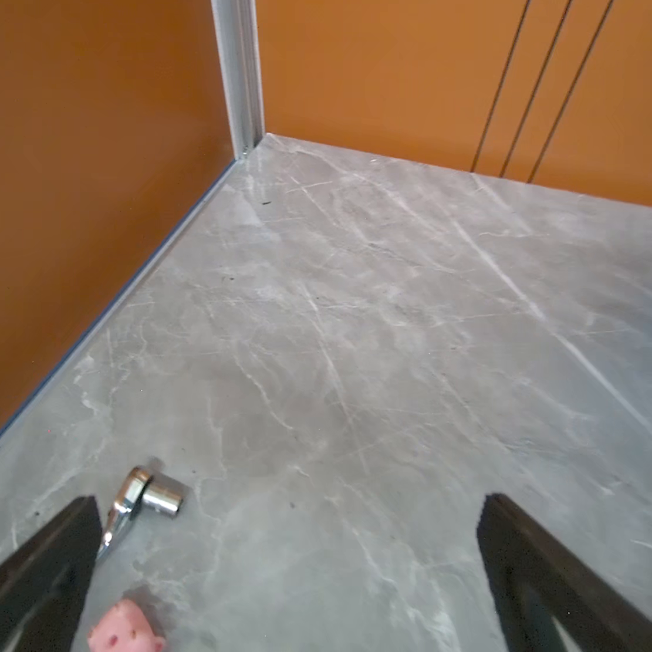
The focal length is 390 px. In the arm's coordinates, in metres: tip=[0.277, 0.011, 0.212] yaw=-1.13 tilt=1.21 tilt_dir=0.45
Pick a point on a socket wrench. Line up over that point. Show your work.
Socket wrench: at (147, 497)
Going straight down, the gripper lands at: (290, 620)
Error right in the image ≈ -0.099 m
Error up in the image ≈ 0.063 m
Image right, in the arm's axes = (cos(yaw), sin(yaw)) = (cos(-1.13), sin(-1.13)) = (0.427, -0.904)
Image up, in the arm's axes = (-sin(yaw), cos(yaw)) = (0.904, 0.427)
Move = error right × image right + error up × image up = -0.099 × (0.427, -0.904) + 0.063 × (0.904, 0.427) = (0.015, 0.116) m
Goal = tip + move = (0.277, 0.011) + (0.015, 0.116) = (0.292, 0.127) m
Length of the move = √(0.015² + 0.116²) = 0.117 m
Lined up to begin with (within 0.02 m)? 0.117 ≥ 0.02, so no
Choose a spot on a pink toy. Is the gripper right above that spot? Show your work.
Pink toy: at (122, 630)
Going straight down, the gripper lands at: (290, 620)
Error right in the image ≈ -0.095 m
Error up in the image ≈ -0.006 m
Image right, in the arm's axes = (cos(yaw), sin(yaw)) = (cos(-1.13), sin(-1.13)) = (0.427, -0.904)
Image up, in the arm's axes = (-sin(yaw), cos(yaw)) = (0.904, 0.427)
Move = error right × image right + error up × image up = -0.095 × (0.427, -0.904) + (-0.006) × (0.904, 0.427) = (-0.046, 0.083) m
Goal = tip + move = (0.277, 0.011) + (-0.046, 0.083) = (0.231, 0.094) m
Length of the move = √((-0.046)² + 0.083²) = 0.095 m
Lined up (within 0.02 m)? 0.095 ≥ 0.02, so no
